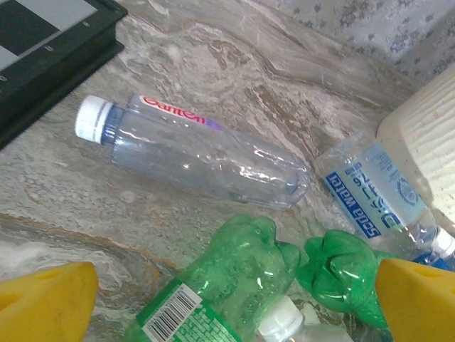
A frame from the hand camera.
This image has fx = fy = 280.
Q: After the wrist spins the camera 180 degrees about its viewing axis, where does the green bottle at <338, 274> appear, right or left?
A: left
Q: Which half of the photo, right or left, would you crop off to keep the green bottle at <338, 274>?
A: left
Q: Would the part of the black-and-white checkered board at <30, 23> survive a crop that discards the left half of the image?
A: no
